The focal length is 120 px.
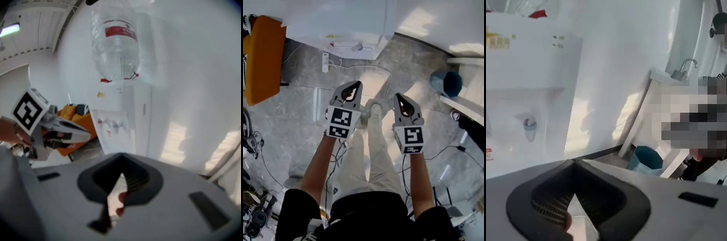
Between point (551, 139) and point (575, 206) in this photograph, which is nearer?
point (551, 139)

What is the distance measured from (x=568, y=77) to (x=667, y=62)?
1.032m

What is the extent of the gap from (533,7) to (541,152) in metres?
0.426

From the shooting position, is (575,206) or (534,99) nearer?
(534,99)

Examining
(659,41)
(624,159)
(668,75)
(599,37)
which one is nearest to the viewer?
(599,37)

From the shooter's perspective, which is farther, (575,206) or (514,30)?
(575,206)

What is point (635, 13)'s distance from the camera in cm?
49.8

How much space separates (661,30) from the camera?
69.0 centimetres

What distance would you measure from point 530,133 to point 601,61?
1.603 feet

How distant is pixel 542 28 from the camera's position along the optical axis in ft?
0.390

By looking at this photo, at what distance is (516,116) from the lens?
0.638 ft

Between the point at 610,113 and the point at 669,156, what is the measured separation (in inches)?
21.15

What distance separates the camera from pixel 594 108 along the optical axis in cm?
69.1

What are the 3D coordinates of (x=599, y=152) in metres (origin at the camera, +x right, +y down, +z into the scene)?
(-0.058, 0.281, 1.024)

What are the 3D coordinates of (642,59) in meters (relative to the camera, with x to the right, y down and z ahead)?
(0.247, -0.381, 0.717)

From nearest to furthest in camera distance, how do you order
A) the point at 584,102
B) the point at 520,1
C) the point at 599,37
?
the point at 520,1 → the point at 599,37 → the point at 584,102

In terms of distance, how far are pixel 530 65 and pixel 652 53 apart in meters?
0.852

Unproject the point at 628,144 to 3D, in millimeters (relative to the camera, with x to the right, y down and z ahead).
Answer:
(203, 215, 1100)

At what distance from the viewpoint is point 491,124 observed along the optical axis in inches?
6.46

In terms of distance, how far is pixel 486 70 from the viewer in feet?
0.308

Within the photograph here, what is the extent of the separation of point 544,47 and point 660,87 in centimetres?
85.8

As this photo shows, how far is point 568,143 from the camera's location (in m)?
0.732

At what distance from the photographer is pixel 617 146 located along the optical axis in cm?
116.7
